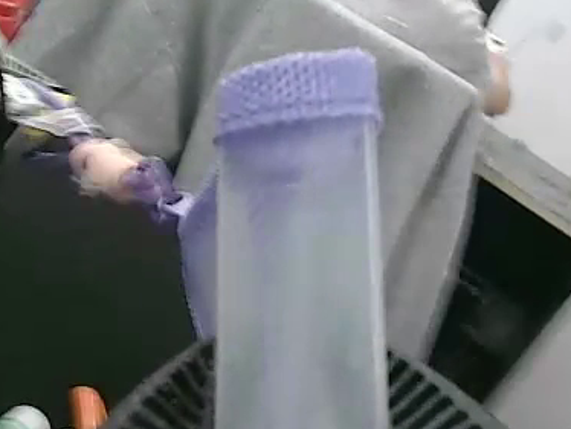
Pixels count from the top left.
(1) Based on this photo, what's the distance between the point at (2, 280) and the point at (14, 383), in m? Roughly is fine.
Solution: Roughly 0.10 meters in a straight line.
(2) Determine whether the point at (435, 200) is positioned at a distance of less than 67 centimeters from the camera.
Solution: nope
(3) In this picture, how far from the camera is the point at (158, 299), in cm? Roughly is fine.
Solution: 56 centimeters or so.
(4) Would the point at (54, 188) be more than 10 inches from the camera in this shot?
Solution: yep
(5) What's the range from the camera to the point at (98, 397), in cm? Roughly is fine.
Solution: The camera is 44 centimeters from the point at (98, 397).
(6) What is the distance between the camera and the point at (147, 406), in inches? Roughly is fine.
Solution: About 4 inches from the camera.
